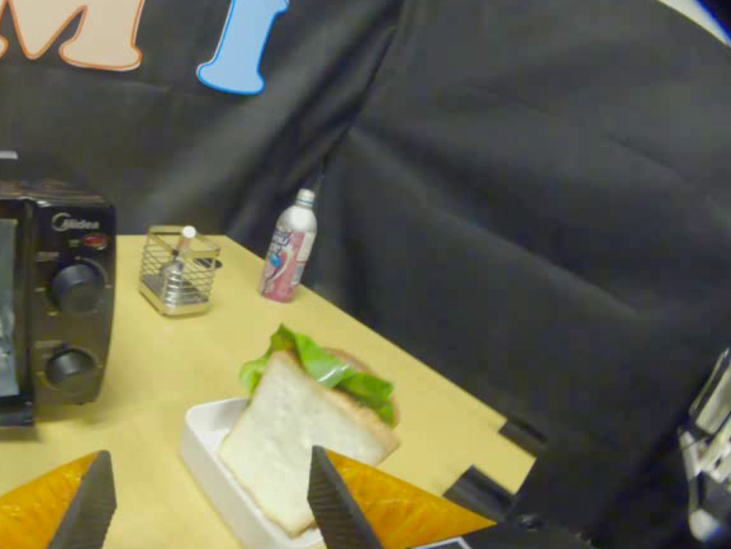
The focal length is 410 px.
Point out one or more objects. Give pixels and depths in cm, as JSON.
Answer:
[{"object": "sandwich", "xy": [304, 417], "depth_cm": 23.6}]

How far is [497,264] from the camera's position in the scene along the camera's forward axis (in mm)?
871

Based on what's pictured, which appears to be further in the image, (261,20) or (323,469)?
(261,20)

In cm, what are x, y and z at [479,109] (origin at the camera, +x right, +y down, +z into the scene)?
(28.3, -40.2, 83.2)

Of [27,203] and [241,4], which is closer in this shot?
[27,203]

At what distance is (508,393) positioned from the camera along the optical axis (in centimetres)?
87.3

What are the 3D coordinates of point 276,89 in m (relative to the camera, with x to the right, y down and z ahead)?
(-0.156, -0.458, 0.802)

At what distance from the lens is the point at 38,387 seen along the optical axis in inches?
8.34

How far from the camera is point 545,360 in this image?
0.828m

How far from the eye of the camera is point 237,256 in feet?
2.683

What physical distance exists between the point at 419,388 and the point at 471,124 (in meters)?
0.646

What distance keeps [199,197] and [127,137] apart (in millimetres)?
221

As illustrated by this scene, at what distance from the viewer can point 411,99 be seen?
912 millimetres

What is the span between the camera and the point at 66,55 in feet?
1.470

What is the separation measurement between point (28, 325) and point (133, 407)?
14.8 cm

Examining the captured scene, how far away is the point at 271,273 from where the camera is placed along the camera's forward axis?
0.641 metres

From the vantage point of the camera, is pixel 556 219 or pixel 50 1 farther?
pixel 556 219

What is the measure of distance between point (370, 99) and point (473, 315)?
24.69 inches
